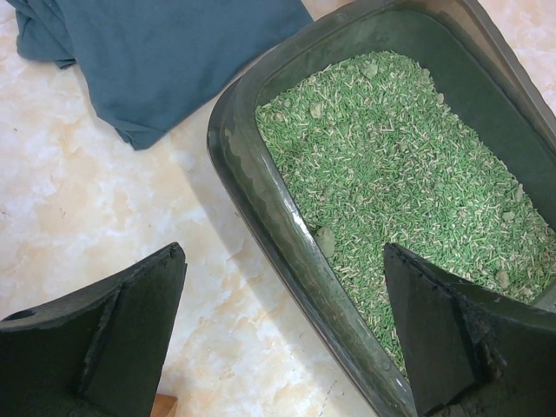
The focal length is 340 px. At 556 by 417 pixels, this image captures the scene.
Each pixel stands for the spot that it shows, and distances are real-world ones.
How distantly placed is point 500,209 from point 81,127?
0.412 metres

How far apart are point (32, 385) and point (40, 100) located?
35.1 centimetres

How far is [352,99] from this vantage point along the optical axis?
1.091 feet

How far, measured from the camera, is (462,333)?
3.28 inches

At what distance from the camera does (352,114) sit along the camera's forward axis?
1.098 feet

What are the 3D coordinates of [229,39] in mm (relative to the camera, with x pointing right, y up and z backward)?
(-52, 165, -330)

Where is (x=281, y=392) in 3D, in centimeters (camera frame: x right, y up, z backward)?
(-0.1, -16.2, -29.7)

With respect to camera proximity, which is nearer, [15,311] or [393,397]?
[393,397]

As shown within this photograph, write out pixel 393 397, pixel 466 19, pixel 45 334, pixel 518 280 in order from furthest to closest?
pixel 518 280
pixel 466 19
pixel 393 397
pixel 45 334

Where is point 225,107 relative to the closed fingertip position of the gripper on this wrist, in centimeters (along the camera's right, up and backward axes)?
(-4.5, 9.8, -11.3)

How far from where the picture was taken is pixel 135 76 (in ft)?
0.999

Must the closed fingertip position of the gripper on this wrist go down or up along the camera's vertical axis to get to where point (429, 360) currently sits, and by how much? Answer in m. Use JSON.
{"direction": "down", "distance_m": 0.027}

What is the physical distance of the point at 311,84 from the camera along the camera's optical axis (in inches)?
12.91

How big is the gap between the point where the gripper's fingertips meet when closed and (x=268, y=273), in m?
0.171

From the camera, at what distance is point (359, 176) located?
32.3 cm

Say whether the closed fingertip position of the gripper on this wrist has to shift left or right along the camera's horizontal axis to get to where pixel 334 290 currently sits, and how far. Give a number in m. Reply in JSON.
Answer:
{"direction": "right", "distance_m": 0.033}

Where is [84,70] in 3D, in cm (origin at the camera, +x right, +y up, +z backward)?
(-17.6, 12.3, -29.8)

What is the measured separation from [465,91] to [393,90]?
0.067 meters

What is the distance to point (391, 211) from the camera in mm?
314

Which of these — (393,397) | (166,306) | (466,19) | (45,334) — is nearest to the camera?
(45,334)

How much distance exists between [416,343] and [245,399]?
231 millimetres

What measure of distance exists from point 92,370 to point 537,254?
368 millimetres

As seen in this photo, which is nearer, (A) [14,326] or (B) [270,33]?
(A) [14,326]

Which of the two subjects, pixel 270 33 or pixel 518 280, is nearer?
pixel 518 280

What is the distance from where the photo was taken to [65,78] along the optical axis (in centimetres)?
33.0

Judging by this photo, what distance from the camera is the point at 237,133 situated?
230mm

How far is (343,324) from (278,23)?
0.291 meters
